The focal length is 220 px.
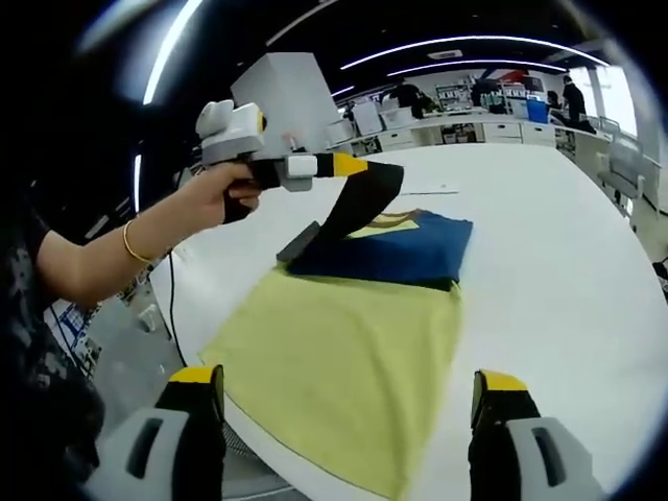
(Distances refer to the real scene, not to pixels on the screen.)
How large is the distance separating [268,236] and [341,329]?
0.449m

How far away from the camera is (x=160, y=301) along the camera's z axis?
617mm

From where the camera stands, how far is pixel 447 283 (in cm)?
25.2

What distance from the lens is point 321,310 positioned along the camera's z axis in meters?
0.298

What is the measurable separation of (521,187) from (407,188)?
0.298m

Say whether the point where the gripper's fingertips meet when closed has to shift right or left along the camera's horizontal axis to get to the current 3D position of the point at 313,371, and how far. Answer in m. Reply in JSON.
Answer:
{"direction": "left", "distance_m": 0.046}

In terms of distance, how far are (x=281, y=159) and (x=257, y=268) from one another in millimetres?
339

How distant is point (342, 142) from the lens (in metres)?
2.350

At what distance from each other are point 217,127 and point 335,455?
1.071 ft

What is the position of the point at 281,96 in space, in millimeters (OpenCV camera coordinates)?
(-814, -2221, 2125)

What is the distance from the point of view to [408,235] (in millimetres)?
358

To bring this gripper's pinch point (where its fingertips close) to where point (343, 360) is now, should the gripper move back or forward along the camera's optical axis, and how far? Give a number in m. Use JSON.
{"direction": "forward", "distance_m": 0.098}

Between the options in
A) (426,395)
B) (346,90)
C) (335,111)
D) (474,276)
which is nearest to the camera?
(426,395)

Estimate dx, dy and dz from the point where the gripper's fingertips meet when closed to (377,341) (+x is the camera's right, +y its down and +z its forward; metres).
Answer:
(0.025, 0.025, 0.101)

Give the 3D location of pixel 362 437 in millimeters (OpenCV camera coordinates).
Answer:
(16, 149, 152)

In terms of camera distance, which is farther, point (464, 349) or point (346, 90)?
point (346, 90)

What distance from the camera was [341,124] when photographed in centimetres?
222.1

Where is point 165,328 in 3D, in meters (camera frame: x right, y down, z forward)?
(-0.491, 0.165, 0.442)

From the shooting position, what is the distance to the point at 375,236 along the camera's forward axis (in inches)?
15.51

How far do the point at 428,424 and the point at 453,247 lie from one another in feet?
0.765

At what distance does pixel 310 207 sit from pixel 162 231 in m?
0.553

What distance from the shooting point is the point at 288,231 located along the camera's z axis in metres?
0.585

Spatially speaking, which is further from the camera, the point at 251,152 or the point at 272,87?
the point at 272,87

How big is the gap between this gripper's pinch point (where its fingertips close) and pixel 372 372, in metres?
0.091

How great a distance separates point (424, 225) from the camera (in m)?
0.363

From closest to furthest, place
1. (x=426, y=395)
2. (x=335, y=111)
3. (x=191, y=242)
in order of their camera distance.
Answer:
(x=426, y=395) → (x=191, y=242) → (x=335, y=111)

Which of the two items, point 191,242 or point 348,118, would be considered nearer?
point 191,242
